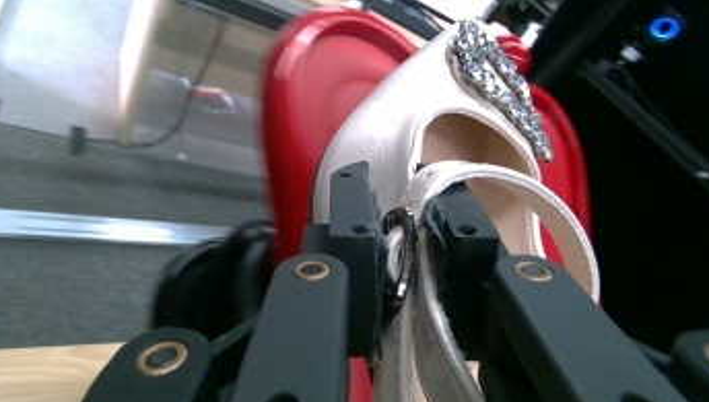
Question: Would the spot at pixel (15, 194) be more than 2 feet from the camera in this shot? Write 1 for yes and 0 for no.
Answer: 1

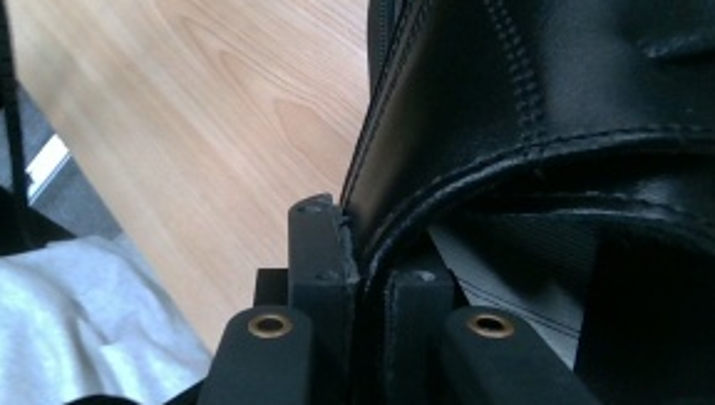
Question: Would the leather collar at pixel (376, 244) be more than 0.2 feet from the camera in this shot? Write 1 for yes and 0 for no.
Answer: 1

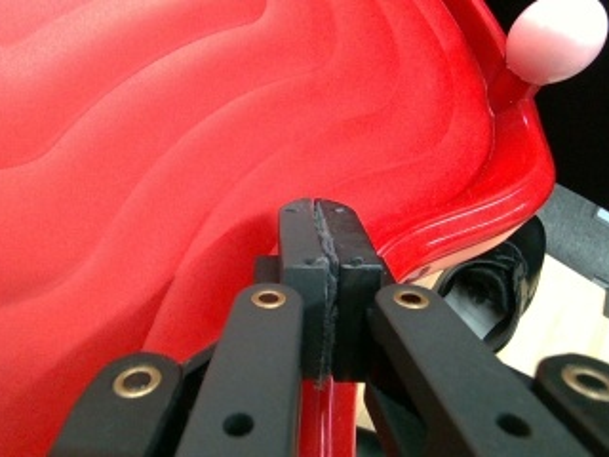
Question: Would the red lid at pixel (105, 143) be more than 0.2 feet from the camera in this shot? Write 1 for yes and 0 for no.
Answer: 1

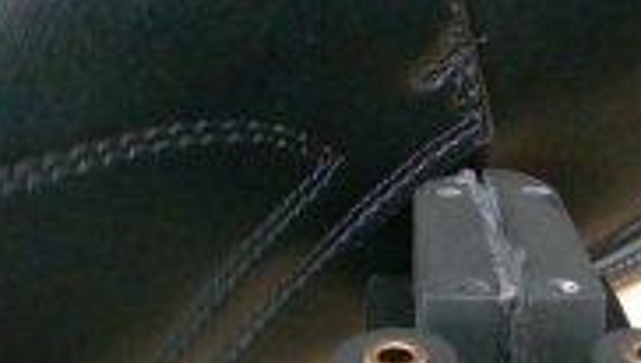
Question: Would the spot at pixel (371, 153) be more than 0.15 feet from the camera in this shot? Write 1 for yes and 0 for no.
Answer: 1

